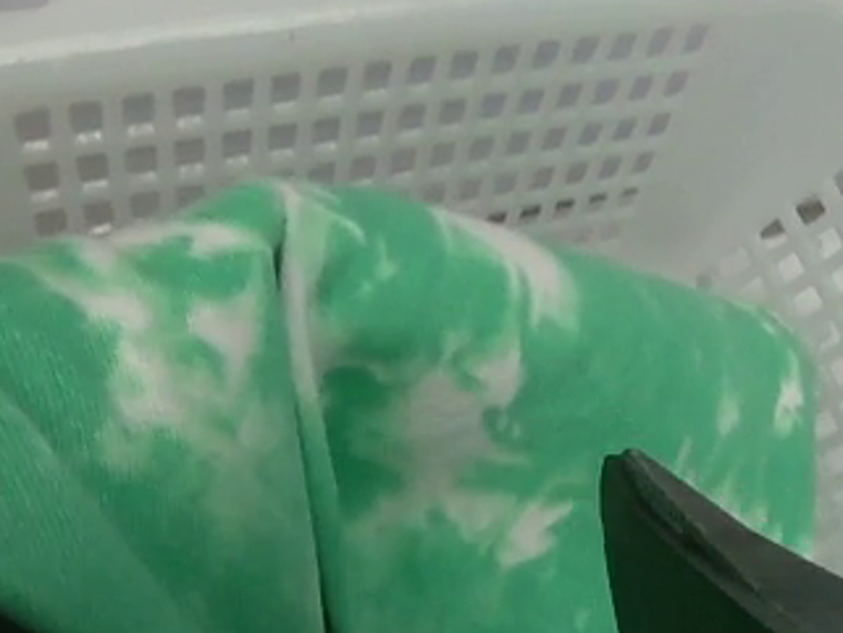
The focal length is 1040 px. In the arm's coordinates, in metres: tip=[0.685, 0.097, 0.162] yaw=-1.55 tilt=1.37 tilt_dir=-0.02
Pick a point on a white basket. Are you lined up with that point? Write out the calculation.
White basket: at (747, 122)
Going straight down, the gripper lands at: (377, 547)
Gap right in the image ≈ 0.100 m
Gap up in the image ≈ 0.128 m
Image right, in the arm's axes = (cos(yaw), sin(yaw)) = (cos(-1.55), sin(-1.55)) = (0.021, -1.000)
Image up, in the arm's axes = (-sin(yaw), cos(yaw)) = (1.000, 0.021)
Move = gap right × image right + gap up × image up = 0.100 × (0.021, -1.000) + 0.128 × (1.000, 0.021) = (0.130, -0.097) m
Target = tip + move = (0.685, 0.097) + (0.130, -0.097) = (0.815, 0.000) m
Distance to move = √(0.130² + (-0.097)²) = 0.162 m
Lined up (within 0.02 m)? 0.162 ≥ 0.02, so no
